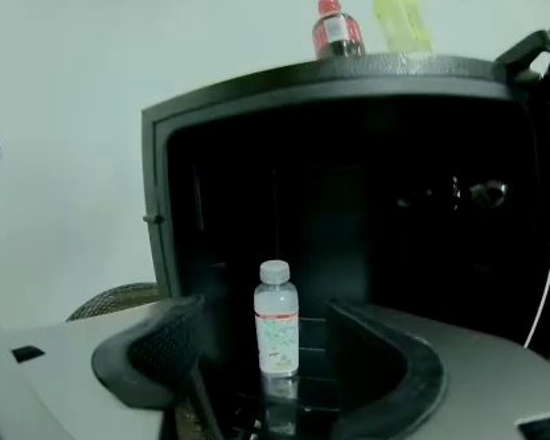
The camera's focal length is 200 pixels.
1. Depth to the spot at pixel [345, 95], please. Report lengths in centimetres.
11.6
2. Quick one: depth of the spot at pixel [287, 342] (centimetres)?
26.1
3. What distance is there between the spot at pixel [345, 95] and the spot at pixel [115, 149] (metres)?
0.792
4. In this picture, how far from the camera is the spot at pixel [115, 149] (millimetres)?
571
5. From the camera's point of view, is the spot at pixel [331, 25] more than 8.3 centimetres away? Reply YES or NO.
YES
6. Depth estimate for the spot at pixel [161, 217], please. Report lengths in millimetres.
172
